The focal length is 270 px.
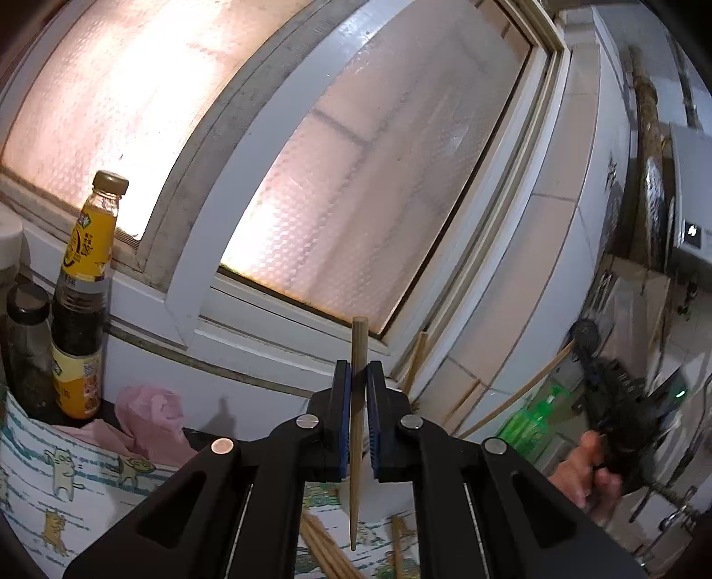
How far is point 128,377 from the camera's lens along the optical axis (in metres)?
0.205

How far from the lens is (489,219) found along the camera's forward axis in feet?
1.350

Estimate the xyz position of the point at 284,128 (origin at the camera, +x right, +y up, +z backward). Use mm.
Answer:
(-62, 149, -203)

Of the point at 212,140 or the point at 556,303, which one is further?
the point at 556,303

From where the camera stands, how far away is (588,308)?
43.6 cm

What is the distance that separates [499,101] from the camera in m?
0.398

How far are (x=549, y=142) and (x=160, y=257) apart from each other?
0.642 meters

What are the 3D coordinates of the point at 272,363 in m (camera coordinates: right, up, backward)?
(-0.092, -0.075, -0.295)

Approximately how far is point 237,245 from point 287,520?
12.80 inches

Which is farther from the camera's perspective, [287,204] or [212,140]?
[287,204]

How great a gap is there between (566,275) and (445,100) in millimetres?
357

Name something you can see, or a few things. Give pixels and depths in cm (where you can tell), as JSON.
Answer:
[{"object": "wooden chopstick", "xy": [357, 428], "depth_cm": 11.8}, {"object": "yellow label", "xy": [89, 249]}, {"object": "green bottle", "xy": [530, 423], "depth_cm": 41.3}, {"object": "window", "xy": [338, 187]}, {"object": "tiled wall", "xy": [525, 276], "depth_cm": 35.5}, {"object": "pink rag", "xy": [149, 417], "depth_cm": 19.5}]

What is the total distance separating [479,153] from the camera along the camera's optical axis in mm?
419

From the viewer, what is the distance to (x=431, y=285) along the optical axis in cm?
43.4

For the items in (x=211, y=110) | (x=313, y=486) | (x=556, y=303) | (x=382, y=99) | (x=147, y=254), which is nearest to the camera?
(x=211, y=110)

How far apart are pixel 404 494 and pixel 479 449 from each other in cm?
23.8

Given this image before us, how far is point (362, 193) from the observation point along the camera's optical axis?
0.360 metres

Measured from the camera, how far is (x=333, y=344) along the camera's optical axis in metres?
0.396
